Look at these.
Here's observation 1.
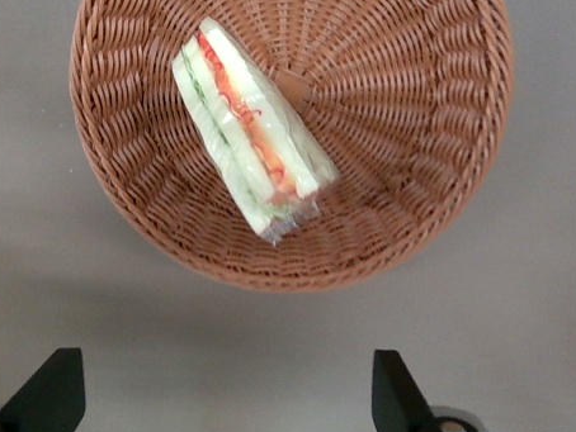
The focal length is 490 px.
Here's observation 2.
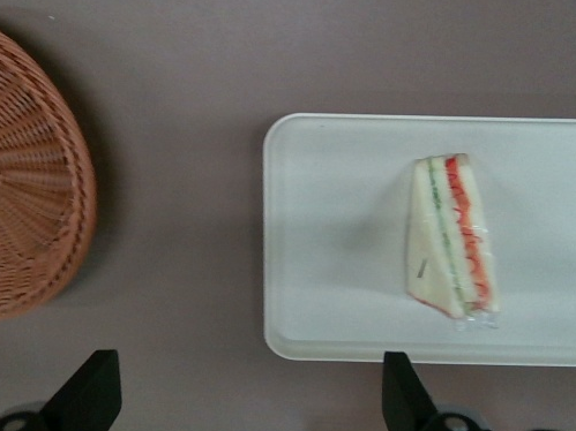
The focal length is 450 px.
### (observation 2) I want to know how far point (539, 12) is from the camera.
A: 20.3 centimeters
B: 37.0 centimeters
B

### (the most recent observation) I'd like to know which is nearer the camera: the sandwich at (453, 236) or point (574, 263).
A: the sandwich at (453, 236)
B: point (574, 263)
A

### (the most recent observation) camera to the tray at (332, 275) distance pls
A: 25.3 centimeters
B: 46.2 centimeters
B

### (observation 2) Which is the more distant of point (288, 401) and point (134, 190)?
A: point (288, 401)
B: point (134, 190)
A

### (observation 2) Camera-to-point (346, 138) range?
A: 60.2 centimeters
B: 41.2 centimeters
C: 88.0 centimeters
B

